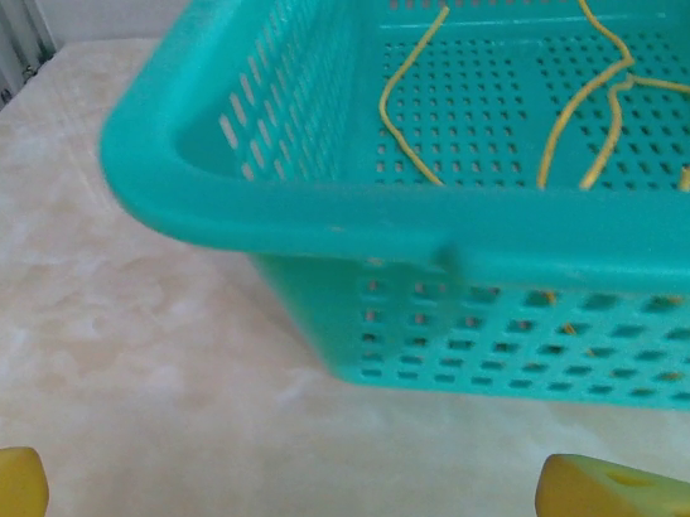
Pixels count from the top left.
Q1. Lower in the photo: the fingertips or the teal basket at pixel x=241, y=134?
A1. The fingertips

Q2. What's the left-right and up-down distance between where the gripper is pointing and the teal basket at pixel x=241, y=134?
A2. 0.013 m to the left, 0.054 m up

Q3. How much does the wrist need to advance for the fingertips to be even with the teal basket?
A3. Roughly 0.063 m

